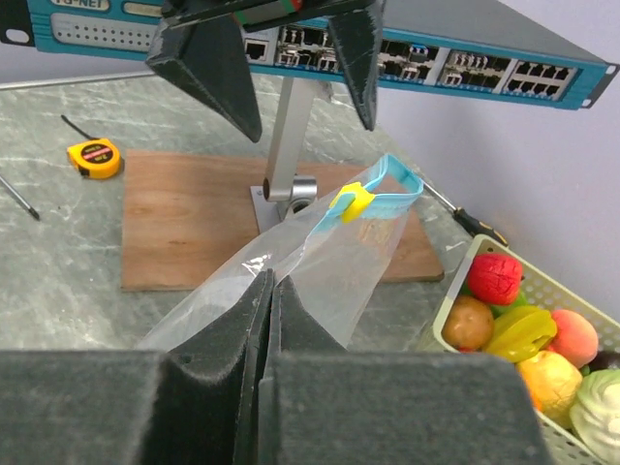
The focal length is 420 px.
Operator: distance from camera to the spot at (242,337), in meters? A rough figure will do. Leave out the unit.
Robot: 0.09
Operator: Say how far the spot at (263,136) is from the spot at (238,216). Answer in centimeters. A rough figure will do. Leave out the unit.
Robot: 20
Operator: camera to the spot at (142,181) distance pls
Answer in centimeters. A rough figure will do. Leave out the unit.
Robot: 55
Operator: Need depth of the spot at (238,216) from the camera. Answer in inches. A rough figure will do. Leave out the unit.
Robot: 22
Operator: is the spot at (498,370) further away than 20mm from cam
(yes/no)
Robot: Yes.
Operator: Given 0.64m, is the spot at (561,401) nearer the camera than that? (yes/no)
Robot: Yes.
